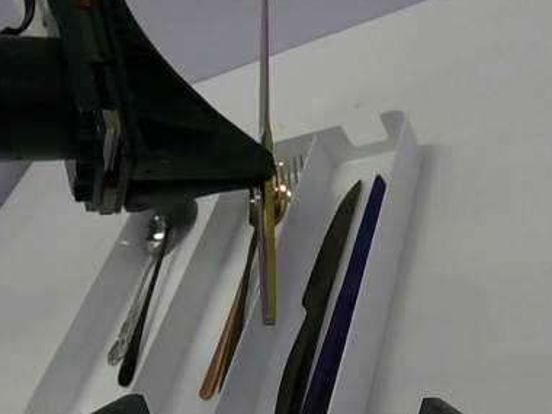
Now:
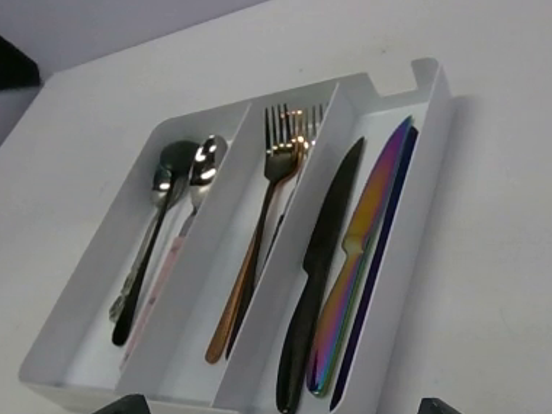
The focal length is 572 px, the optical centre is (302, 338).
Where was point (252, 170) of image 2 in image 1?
[239, 218]
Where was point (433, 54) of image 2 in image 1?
[401, 107]
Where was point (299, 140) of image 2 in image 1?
[282, 189]
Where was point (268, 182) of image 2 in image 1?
[252, 229]
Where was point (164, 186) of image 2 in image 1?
[159, 236]
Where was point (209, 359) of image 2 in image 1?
[203, 395]
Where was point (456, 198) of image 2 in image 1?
[427, 236]
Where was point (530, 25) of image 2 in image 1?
[488, 78]
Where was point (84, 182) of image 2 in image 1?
[83, 236]
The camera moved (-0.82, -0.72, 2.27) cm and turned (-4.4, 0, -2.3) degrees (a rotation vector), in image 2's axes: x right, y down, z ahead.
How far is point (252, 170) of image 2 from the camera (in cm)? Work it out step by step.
In image 1: (239, 218)
Lens distortion: small
Without the rotation = (239, 218) rotated by (4.4, 0, 2.3) degrees = (244, 169)
Shift in x = 244 - 252 = -8 px, too small to triangulate
Depth ~ 44.6 cm
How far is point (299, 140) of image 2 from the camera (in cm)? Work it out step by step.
In image 1: (282, 189)
Lens distortion: small
Without the rotation = (282, 189) rotated by (4.4, 0, 2.3) degrees = (289, 140)
Shift in x = 289 - 299 = -10 px
Pixels from centre = 289 - 302 = -13 px
Depth = (focal length * move right - pixels from centre * move ahead) / shift = (572 * (-0.82) - (-13) * 2.27) / (-10) = (-469.04 - (-29.51)) / (-10) = -439.53 / (-10) = 44.0 cm
